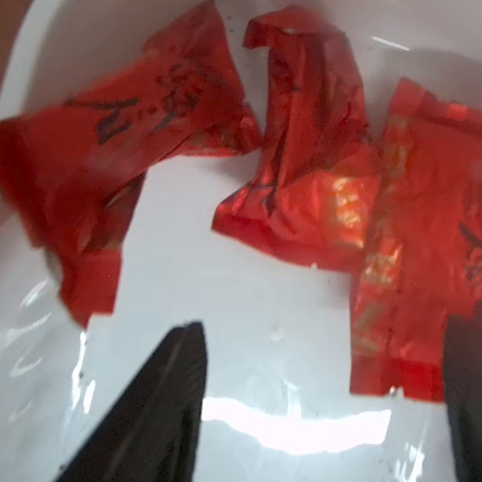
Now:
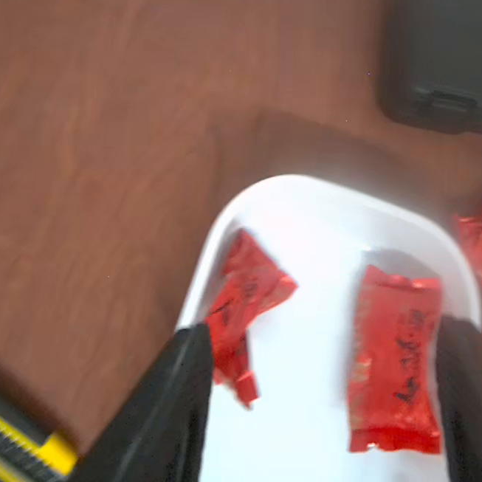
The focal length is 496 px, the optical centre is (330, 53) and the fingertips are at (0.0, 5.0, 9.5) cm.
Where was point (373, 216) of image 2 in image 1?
out of view
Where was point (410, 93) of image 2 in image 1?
out of view
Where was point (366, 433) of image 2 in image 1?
[386, 368]
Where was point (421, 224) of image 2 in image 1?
out of view
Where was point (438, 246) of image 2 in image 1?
out of view
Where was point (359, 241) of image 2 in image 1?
[382, 28]
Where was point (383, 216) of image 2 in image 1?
out of view
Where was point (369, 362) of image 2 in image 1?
[399, 256]
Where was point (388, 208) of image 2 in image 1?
out of view
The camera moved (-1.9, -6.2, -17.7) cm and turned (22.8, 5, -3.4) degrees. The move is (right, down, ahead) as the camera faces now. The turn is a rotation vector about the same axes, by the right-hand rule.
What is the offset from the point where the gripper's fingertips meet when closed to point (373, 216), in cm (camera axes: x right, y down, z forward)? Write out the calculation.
Same point in image 1: out of view, so can't triangulate
Depth ≈ 31.9 cm
Right of the camera ≈ 2.7 cm
Down from the camera ≈ 9.8 cm
From the fingertips = (right, down, depth) - fingertips = (2.7, 9.8, 31.9) - (0.0, 5.0, 9.5) = (2.7, 4.8, 22.4) cm
Is that point where the fingertips would close? no
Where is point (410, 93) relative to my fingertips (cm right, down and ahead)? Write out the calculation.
Same point in image 1: out of view, so can't triangulate
Depth ≈ 35.4 cm
Right of the camera ≈ 5.7 cm
Down from the camera ≈ 2.7 cm
From the fingertips = (right, down, depth) - fingertips = (5.7, 2.7, 35.4) - (0.0, 5.0, 9.5) = (5.7, -2.3, 25.9) cm
Is that point where the fingertips would close? no
